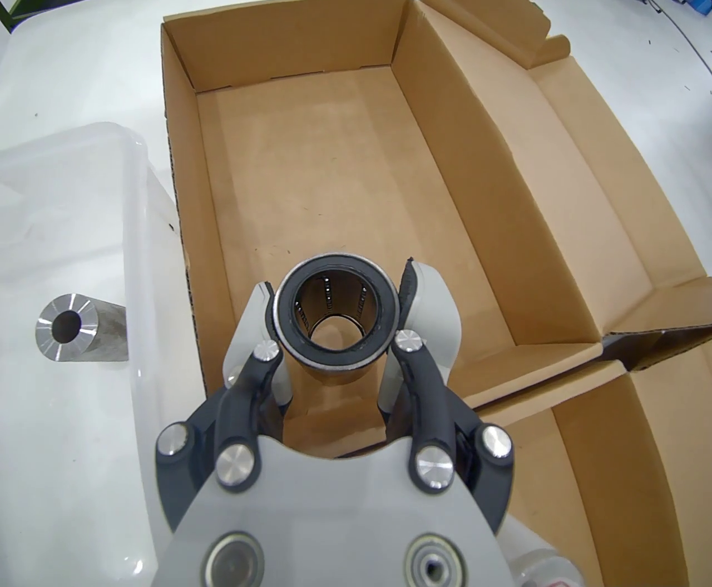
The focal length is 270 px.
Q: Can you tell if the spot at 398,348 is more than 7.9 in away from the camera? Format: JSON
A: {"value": false}
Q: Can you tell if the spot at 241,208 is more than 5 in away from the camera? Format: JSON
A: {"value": true}
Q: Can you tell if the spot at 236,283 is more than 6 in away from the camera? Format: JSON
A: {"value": true}
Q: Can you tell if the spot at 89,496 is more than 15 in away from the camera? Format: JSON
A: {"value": false}
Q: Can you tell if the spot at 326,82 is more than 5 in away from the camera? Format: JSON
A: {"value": true}
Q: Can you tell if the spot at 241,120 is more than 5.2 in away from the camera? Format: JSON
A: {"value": true}
